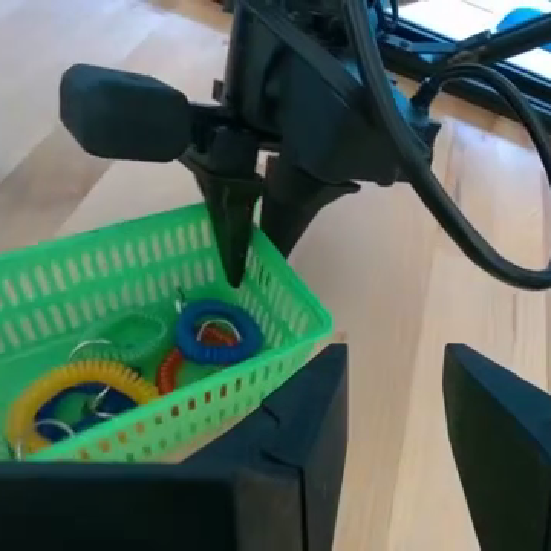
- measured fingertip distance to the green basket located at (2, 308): 206 mm
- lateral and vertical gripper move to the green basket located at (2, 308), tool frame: 170 mm left, 34 mm down
